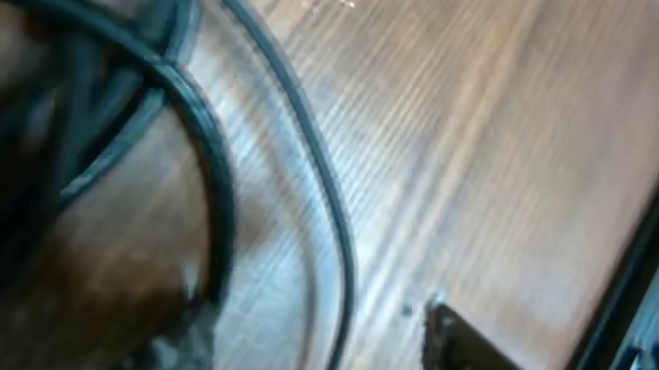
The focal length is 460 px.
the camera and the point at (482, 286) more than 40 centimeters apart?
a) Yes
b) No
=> b
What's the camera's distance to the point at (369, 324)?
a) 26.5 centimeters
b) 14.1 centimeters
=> b
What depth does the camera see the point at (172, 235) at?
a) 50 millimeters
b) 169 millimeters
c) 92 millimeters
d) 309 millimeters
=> c
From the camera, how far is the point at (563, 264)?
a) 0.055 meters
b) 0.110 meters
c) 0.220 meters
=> c
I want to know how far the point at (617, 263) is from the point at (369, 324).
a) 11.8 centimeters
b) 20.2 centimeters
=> b
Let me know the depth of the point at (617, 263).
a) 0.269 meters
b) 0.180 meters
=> a
